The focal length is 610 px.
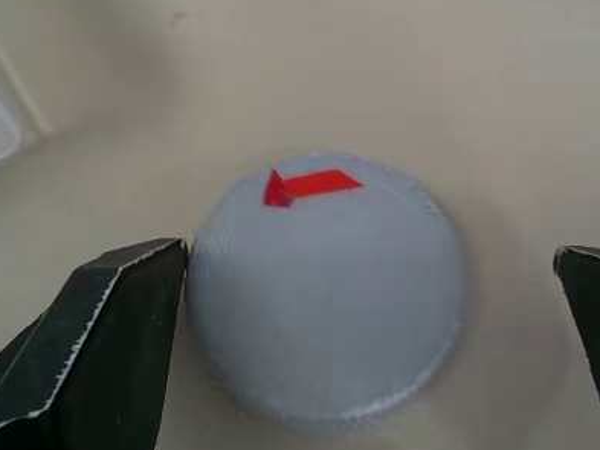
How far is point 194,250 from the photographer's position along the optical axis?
0.106 meters

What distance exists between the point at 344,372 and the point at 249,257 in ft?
0.078

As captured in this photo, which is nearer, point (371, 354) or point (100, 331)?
point (100, 331)

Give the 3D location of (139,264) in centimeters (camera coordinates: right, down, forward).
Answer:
(-2.1, 0.5, 8.0)

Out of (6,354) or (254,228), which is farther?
(254,228)

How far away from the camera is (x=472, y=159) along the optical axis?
4.60 inches

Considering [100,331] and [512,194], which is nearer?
[100,331]

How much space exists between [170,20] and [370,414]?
95 mm

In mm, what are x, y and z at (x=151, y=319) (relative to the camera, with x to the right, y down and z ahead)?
(-20, 13, 83)

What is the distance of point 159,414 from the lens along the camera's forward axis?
84mm

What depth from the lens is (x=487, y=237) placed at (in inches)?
4.31

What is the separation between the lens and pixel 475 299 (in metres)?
0.104

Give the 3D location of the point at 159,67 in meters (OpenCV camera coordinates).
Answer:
(-0.030, -0.034, 0.130)

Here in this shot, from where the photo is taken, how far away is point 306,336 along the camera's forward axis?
0.095 meters

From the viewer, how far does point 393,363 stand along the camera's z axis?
0.318 feet

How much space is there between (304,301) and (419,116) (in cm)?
4.9

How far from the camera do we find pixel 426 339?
98 mm

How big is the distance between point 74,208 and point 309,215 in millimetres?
48

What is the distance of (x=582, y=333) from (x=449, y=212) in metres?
0.032

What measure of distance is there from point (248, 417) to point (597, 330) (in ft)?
0.181

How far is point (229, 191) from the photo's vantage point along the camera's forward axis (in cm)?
11.4
